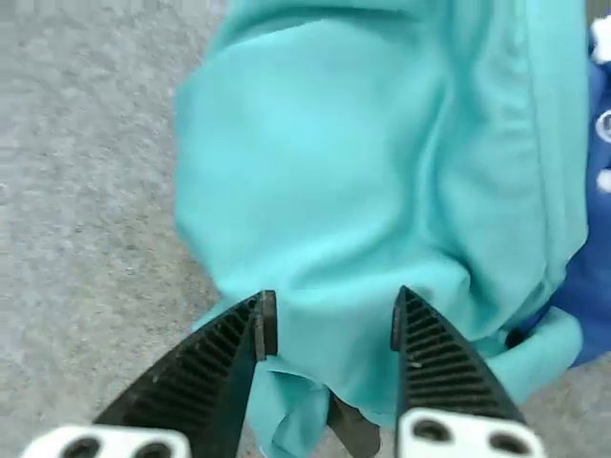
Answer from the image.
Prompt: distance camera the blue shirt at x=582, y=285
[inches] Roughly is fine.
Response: 7 in

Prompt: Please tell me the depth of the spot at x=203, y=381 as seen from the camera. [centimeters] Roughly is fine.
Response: 9 cm

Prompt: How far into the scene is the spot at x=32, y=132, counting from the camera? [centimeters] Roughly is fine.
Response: 20 cm

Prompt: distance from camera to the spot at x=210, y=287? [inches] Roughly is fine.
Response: 8 in

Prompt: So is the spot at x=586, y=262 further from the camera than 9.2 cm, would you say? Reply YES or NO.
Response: YES

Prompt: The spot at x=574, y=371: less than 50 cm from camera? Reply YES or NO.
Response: YES

